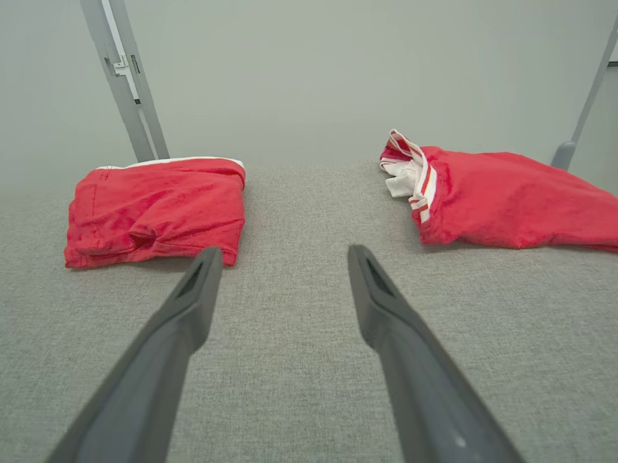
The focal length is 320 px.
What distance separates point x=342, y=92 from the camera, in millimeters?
689 millimeters
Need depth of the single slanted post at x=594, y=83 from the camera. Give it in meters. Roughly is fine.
0.72 meters
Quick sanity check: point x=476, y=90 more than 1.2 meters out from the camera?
no
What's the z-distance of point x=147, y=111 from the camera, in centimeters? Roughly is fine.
67 centimeters
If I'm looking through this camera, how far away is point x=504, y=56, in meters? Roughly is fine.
0.68 meters
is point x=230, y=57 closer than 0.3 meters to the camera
no
